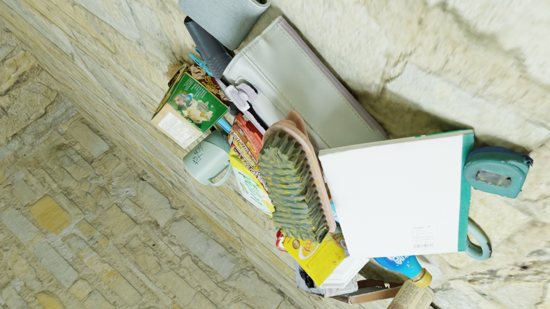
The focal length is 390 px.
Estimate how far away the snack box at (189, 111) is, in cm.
69.8
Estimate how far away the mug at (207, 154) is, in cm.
87.5
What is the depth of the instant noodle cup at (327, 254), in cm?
67.4
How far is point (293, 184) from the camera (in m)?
0.401
